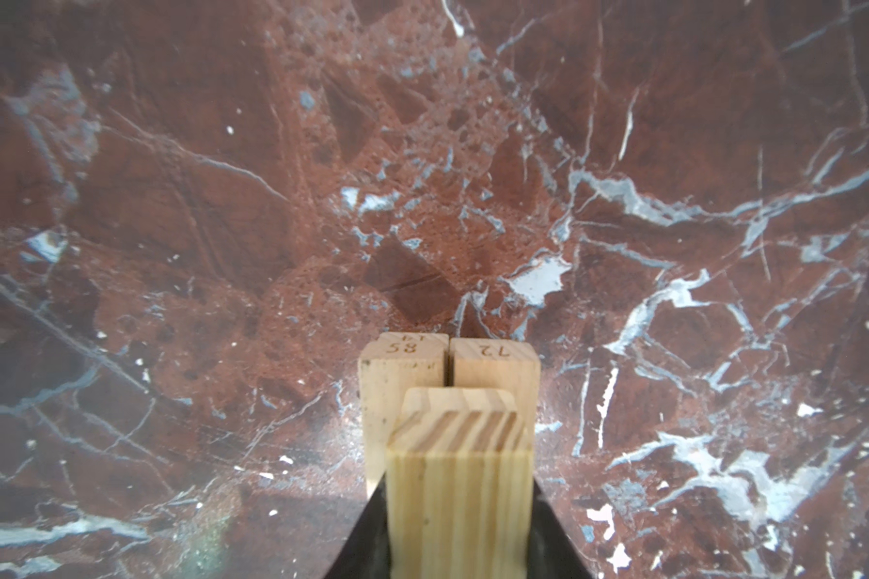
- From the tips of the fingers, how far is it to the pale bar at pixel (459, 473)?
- 3 centimetres
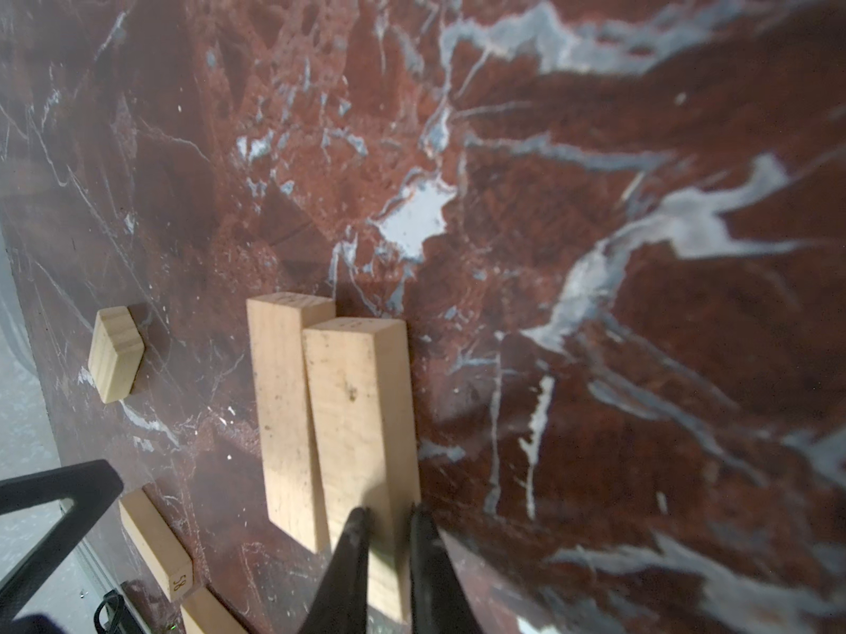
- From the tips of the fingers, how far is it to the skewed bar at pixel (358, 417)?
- 3 centimetres
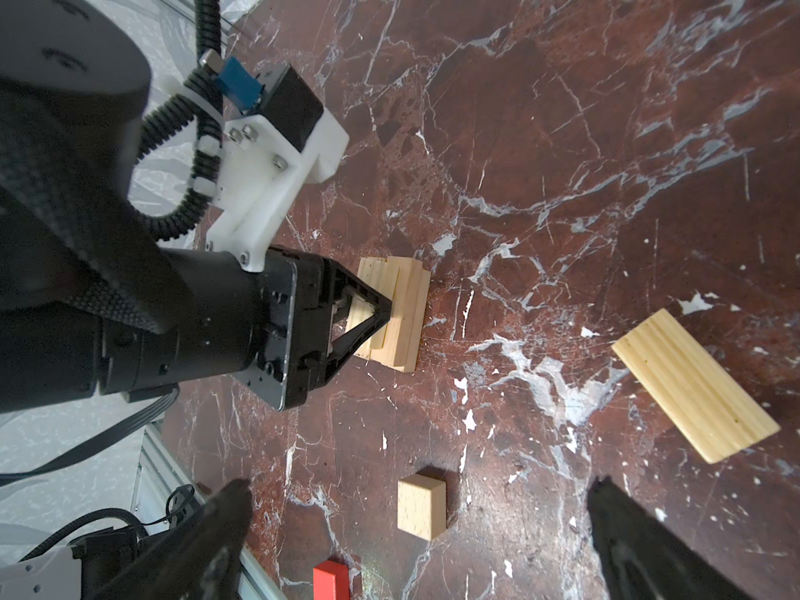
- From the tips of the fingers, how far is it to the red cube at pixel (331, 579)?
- 26 centimetres
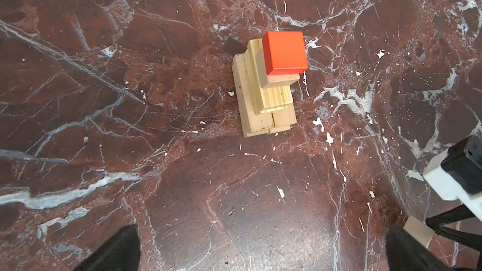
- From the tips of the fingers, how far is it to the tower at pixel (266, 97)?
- 13 centimetres
